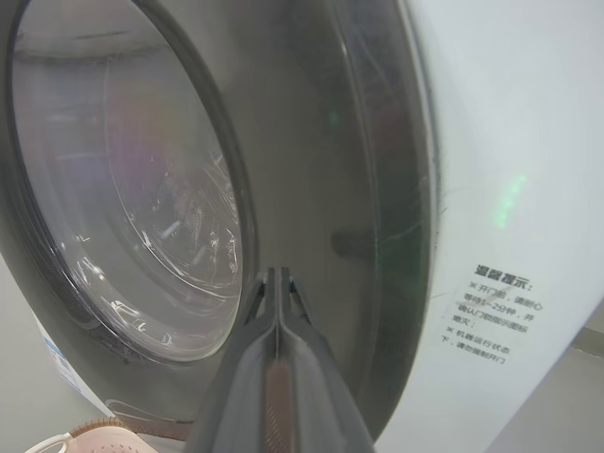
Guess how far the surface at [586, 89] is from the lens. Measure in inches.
Around 5.2 in.

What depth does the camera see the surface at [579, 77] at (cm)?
Estimated at 13.3 cm.

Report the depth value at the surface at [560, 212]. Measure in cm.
15.4 cm from the camera.

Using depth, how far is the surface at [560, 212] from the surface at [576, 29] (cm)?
It's about 7.5 cm.

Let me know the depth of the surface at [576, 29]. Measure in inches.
I'd estimate 5.0 in.

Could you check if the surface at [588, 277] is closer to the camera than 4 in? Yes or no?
No

